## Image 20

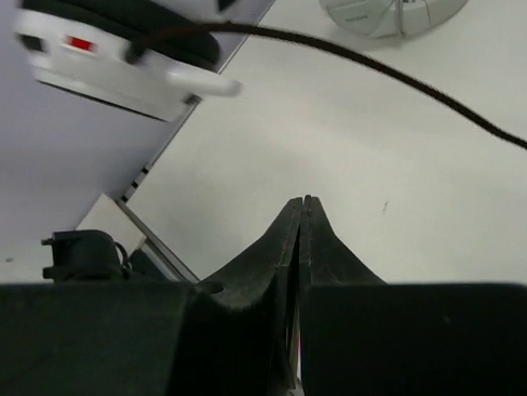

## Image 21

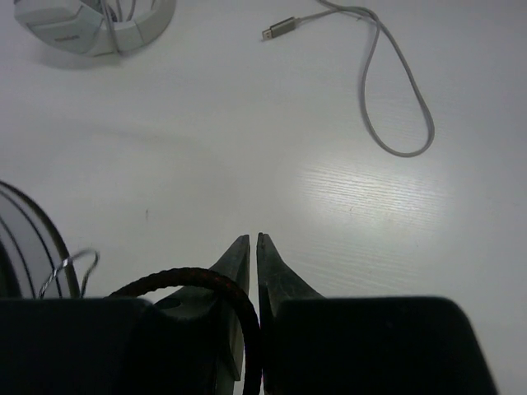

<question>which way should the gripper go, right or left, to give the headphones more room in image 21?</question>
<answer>right</answer>
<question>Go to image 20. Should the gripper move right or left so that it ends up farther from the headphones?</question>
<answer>left</answer>
